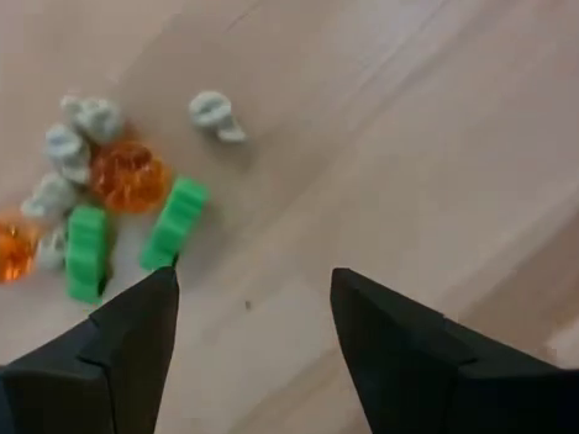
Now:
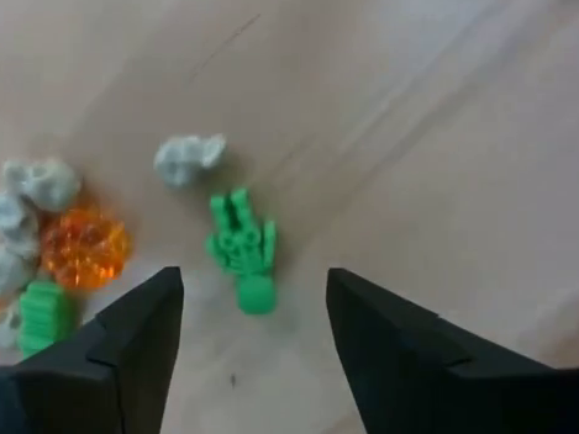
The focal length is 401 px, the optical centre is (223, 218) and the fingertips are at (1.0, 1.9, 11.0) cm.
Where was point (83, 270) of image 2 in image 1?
[128, 194]
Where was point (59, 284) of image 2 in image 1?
[106, 207]
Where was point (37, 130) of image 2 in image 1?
[92, 71]
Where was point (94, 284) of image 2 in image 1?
[137, 207]
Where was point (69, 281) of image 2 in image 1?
[116, 203]
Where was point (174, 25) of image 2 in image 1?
out of view
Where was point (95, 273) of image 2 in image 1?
[138, 197]
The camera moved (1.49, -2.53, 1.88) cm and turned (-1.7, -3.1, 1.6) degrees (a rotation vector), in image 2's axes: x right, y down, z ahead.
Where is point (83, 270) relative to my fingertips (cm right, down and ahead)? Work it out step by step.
Same point in image 1: (128, 194)
Lens distortion: small
With the camera's turn undone = (128, 194) rotated by (1.7, 3.1, -1.6) degrees = (150, 185)
Parallax in y = 185 − 270 = -85 px
Pixels from centre = 185 − 218 = -33 px
Depth = (focal length × move down − pixels from centre × move ahead) ÷ parallax = (401 × (-2.53) − (-33) × 1.88) ÷ (-85) = (-1014.53 − (-62.04)) ÷ (-85) = -952.49 ÷ (-85) = 11.2 cm
Right of the camera = (x − centre x) × depth ÷ focal length = (83 − 223) × 11.2 ÷ 401 = -3.9 cm
Down from the camera = (y − centre y) × depth ÷ focal length = (270 − 218) × 11.2 ÷ 401 = 1.5 cm
Offset = (right, down, depth) − fingertips = (-3.9, 1.5, 11.2) − (1.0, 1.9, 11.0) = (-4.9, -0.4, 0.2) cm
Between the fingers? maybe
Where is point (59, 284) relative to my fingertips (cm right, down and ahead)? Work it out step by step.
Same point in image 1: (106, 207)
Lens distortion: small
With the camera's turn undone = (106, 207) rotated by (1.7, 3.1, -1.6) degrees = (129, 198)
Parallax in y = 198 − 284 = -86 px
Pixels from centre = 198 − 218 = -20 px
Depth = (focal length × move down − pixels from centre × move ahead) ÷ parallax = (401 × (-2.53) − (-20) × 1.88) ÷ (-86) = (-1014.53 − (-37.6)) ÷ (-86) = -976.93 ÷ (-86) = 11.4 cm
Right of the camera = (x − centre x) × depth ÷ focal length = (59 − 223) × 11.4 ÷ 401 = -4.7 cm
Down from the camera = (y − centre y) × depth ÷ focal length = (284 − 218) × 11.4 ÷ 401 = 1.9 cm
Offset = (right, down, depth) − fingertips = (-4.7, 1.9, 11.4) − (1.0, 1.9, 11.0) = (-5.7, 0.0, 0.4) cm
Between the fingers? no
